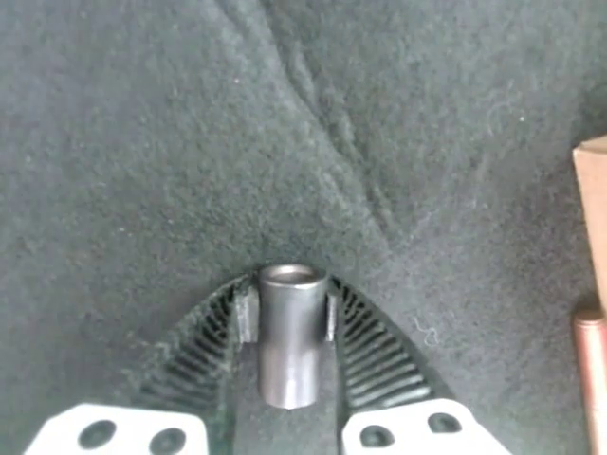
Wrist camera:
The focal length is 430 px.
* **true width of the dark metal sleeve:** 2.0 cm
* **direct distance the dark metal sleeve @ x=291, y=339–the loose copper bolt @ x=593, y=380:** 12.1 cm
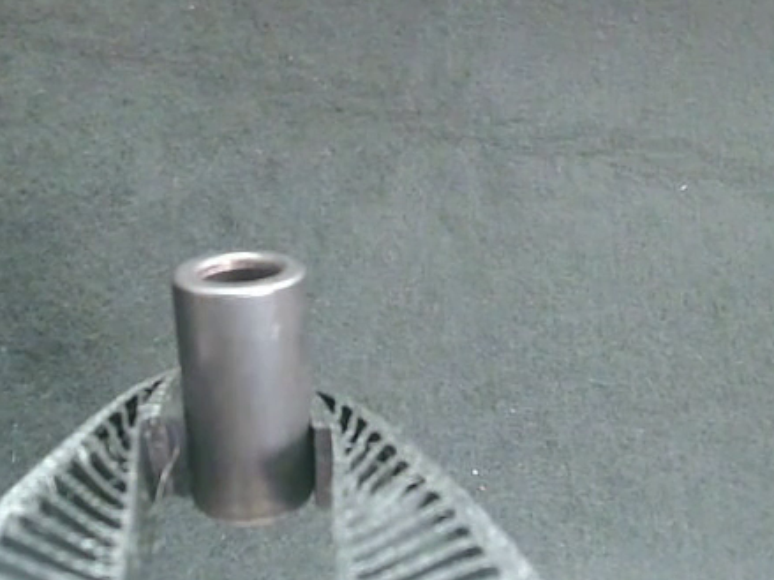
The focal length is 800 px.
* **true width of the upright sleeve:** 1.8 cm
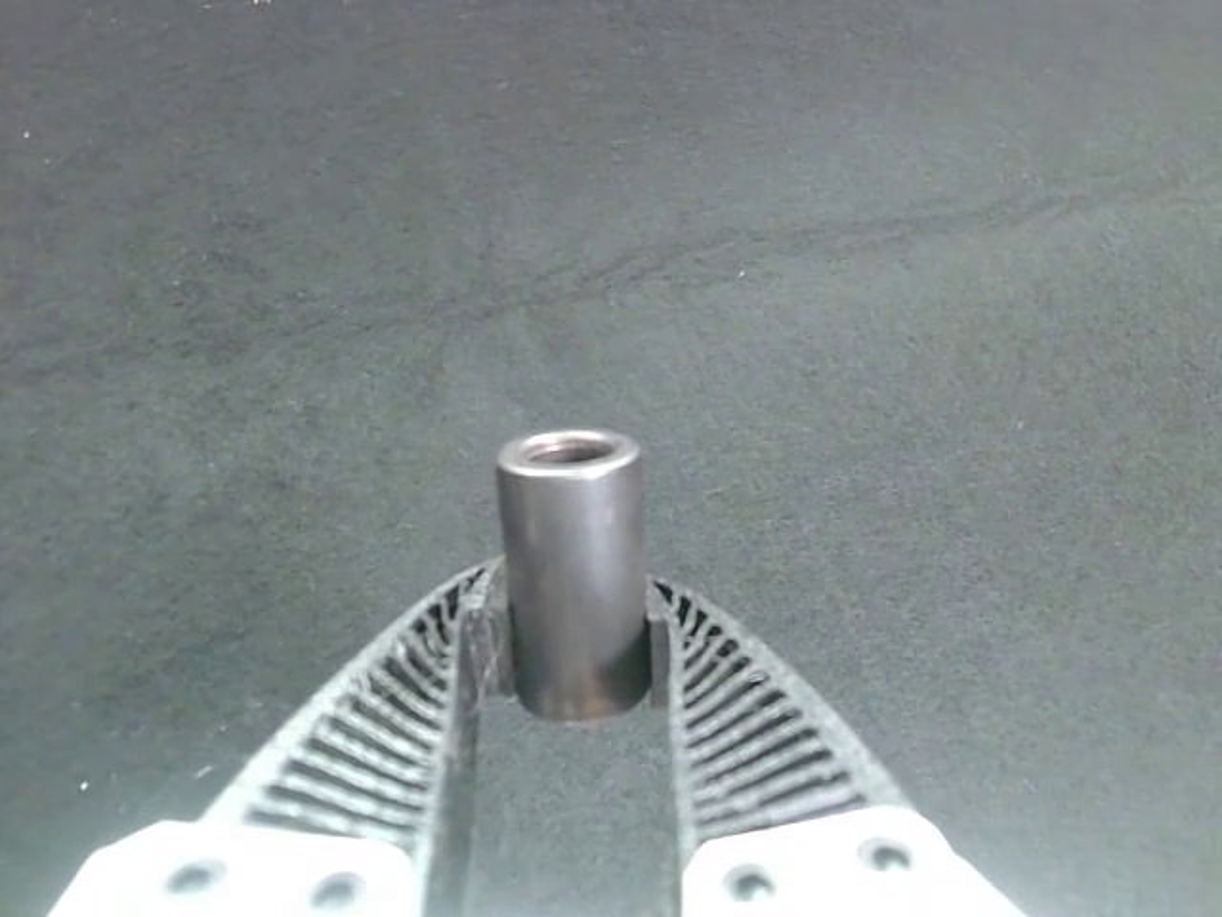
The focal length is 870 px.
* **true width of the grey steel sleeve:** 1.9 cm
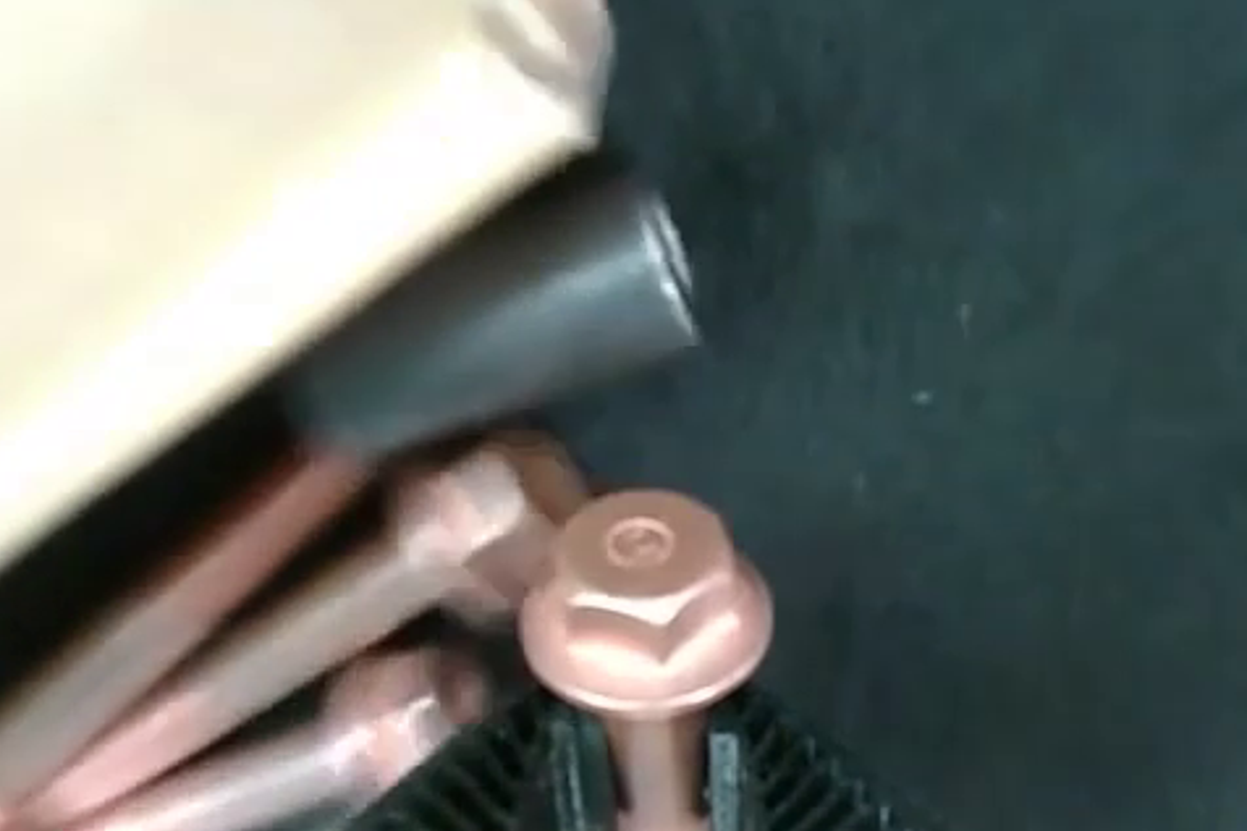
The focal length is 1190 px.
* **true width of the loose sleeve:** 1.8 cm
